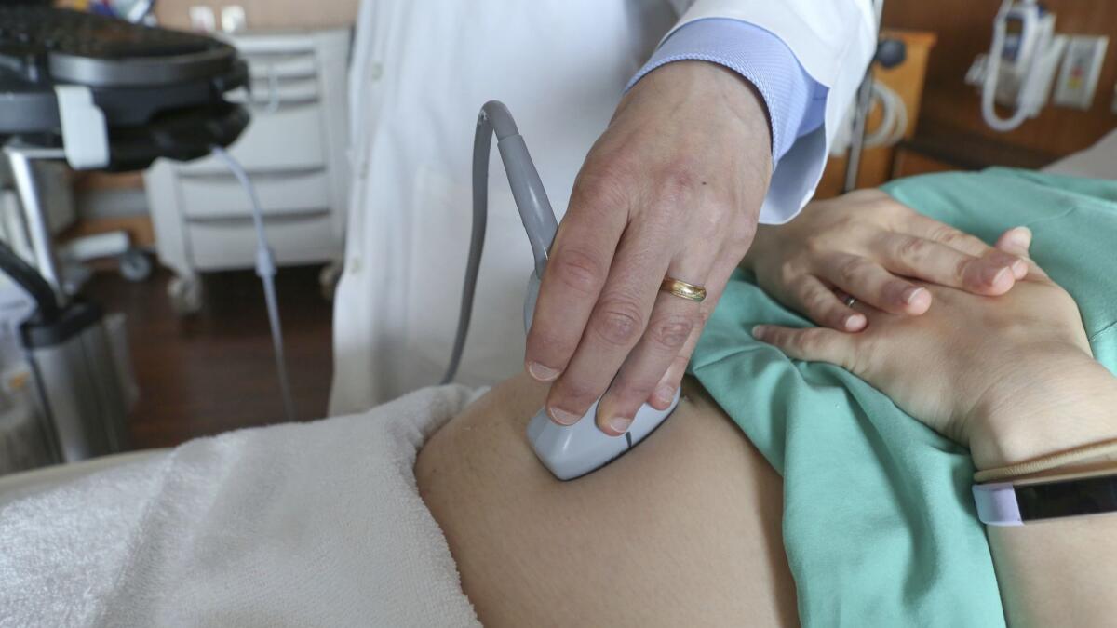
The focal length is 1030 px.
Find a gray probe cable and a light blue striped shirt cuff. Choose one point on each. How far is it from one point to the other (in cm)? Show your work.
Gray probe cable: at (524, 204), depth ~ 53.0 cm
Light blue striped shirt cuff: at (756, 70), depth ~ 58.6 cm
Gap across the image ~ 15.5 cm
Depth gap = 58.6 - 53.0 = 5.6 cm
Straight-line distance = sqrt(gap across the image**2 + depth gap**2) = sqrt(15.5**2 + 5.6**2) = 16.5 cm
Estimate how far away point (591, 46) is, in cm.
85.3
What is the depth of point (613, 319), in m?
0.49
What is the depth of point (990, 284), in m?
0.57
